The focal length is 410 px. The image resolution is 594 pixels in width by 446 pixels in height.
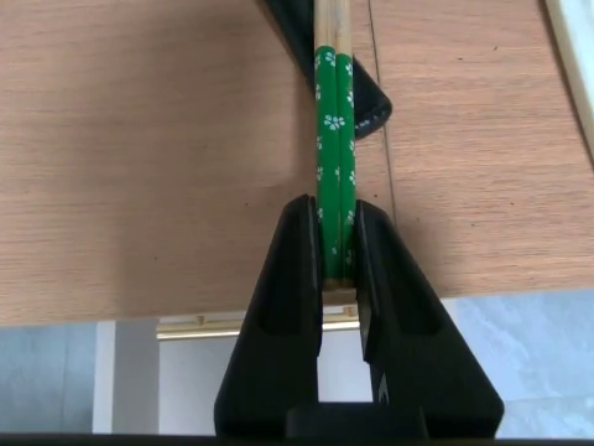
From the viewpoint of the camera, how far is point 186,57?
167 millimetres

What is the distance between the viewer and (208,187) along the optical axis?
0.154 meters

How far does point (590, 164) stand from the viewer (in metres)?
0.153

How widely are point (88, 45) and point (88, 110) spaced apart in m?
0.031

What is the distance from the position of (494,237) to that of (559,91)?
0.066 m

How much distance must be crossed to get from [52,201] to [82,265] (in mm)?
28

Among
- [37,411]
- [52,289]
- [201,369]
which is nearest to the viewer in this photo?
[52,289]

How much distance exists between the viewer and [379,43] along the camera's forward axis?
0.168 m

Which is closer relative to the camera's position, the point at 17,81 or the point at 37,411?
the point at 17,81

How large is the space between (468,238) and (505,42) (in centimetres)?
8.4

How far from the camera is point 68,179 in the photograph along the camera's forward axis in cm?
15.4

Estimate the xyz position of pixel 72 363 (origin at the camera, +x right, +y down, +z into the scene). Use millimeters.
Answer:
(-484, 304, 876)

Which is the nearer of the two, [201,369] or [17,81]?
[17,81]

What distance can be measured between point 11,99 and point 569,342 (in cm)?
107.3

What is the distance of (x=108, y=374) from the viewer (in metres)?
0.391

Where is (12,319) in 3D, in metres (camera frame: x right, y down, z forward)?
(-0.099, 0.034, 0.142)

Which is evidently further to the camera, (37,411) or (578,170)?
(37,411)

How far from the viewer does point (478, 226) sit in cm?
15.0

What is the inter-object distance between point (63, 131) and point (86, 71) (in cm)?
2.8

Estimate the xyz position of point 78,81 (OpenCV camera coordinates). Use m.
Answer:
(-0.089, -0.058, 0.165)

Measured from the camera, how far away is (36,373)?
87.2 cm

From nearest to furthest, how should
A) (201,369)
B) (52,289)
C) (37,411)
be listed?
1. (52,289)
2. (201,369)
3. (37,411)

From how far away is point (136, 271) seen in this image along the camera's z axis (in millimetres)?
146
